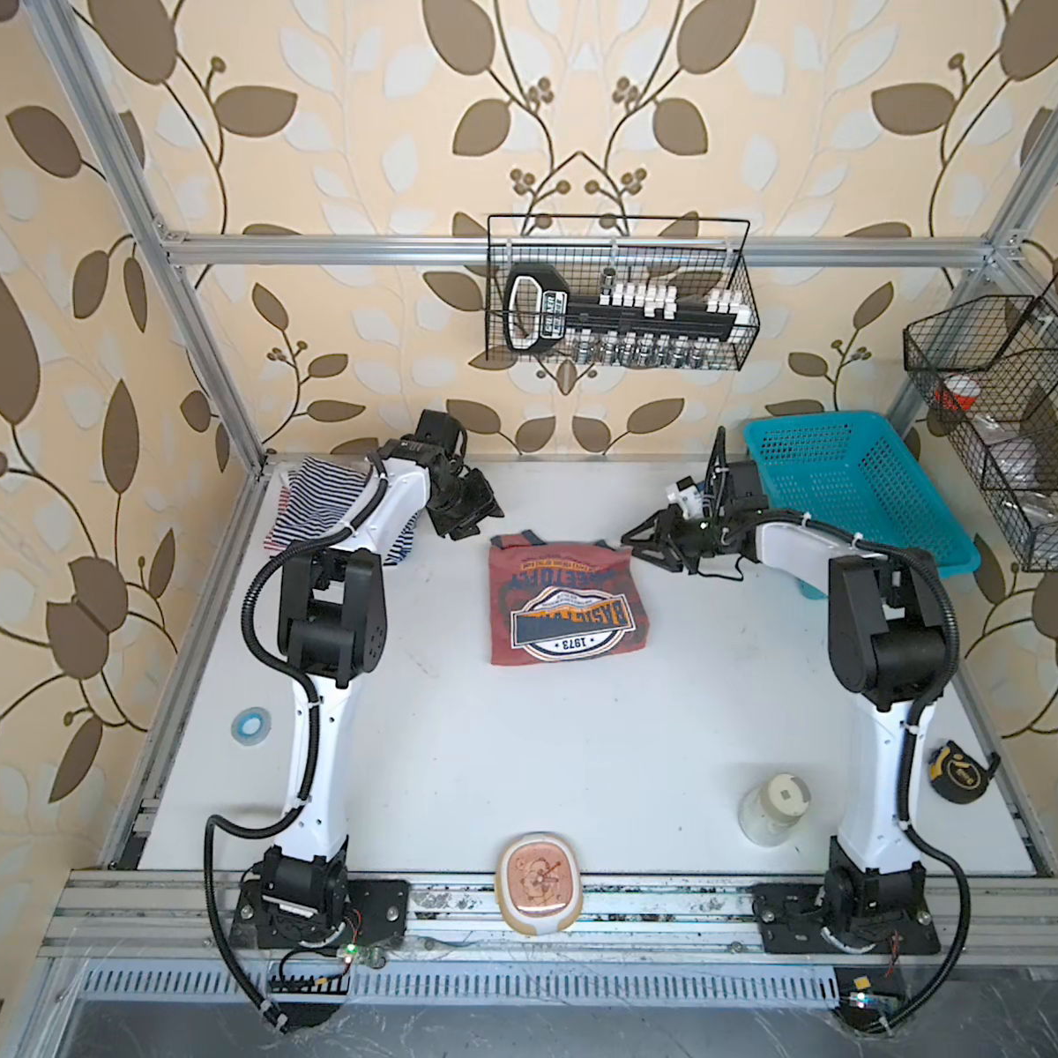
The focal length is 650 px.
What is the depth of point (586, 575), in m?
1.022
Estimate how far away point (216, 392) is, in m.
1.113
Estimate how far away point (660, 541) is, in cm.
93.8
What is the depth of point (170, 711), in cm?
97.1
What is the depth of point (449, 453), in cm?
89.1
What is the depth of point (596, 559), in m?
1.017
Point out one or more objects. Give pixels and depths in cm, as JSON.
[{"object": "black socket tool set", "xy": [627, 324], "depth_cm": 84.5}, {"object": "blue tape roll", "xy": [253, 725], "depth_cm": 90.3}]
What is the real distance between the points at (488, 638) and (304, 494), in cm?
39.7
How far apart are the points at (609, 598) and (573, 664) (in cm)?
11.3
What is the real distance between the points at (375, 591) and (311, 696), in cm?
11.9
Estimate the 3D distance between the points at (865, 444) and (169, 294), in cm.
117.5
